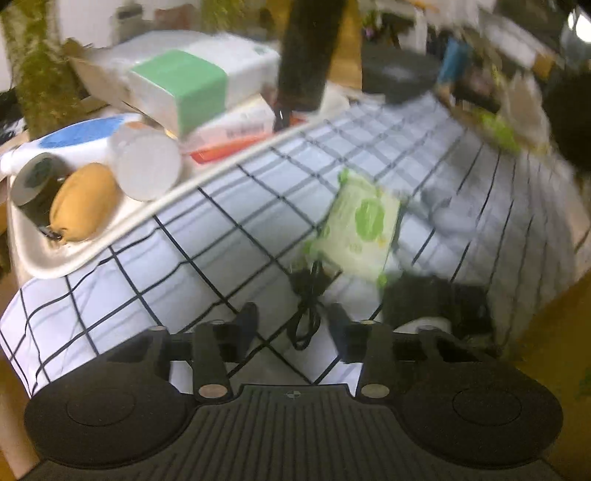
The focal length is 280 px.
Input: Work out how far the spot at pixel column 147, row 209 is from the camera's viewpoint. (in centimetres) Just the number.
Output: 19.2
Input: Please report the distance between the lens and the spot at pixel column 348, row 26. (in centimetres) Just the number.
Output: 27.9
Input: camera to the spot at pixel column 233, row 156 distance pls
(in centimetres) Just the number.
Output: 24.5
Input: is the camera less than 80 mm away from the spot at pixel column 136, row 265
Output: Nope
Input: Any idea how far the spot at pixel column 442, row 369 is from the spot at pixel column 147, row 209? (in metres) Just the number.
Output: 0.212
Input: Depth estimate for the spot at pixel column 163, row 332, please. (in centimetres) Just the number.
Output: 9.1
